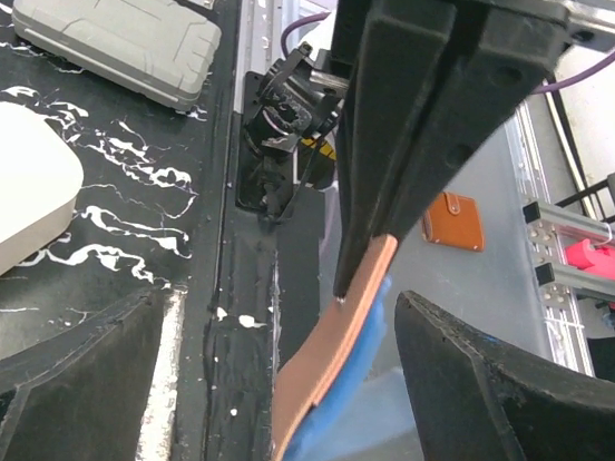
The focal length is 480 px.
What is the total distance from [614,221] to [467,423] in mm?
1973

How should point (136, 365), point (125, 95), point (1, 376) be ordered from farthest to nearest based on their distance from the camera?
1. point (125, 95)
2. point (136, 365)
3. point (1, 376)

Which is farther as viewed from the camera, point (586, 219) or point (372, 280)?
point (586, 219)

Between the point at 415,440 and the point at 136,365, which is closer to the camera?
the point at 136,365

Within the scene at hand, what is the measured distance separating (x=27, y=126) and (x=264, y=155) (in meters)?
0.262

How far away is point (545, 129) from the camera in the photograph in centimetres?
259.3

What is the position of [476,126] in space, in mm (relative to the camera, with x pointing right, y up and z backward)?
(52, 32, -151)

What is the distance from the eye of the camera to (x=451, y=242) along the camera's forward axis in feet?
2.219

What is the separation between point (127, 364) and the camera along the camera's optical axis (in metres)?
0.114

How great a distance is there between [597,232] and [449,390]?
878mm

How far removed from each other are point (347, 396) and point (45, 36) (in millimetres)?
500

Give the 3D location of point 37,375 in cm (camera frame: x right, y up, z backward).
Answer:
(-4.5, -2.4, -7.7)

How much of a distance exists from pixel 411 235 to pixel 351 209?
1.619 ft

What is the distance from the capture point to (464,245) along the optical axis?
2.252 feet

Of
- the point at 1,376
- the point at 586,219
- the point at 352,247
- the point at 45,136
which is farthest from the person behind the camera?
the point at 586,219

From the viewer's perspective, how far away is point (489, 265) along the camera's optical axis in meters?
0.715

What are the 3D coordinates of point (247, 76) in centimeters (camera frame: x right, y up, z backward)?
(-7.7, 19.8, -62.1)

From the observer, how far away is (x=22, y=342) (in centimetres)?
38.9

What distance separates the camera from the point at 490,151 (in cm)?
83.0

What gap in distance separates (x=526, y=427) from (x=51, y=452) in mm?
74

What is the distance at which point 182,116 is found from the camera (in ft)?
1.830

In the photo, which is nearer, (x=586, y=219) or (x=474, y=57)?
(x=474, y=57)

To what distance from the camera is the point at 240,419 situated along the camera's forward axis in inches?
17.91
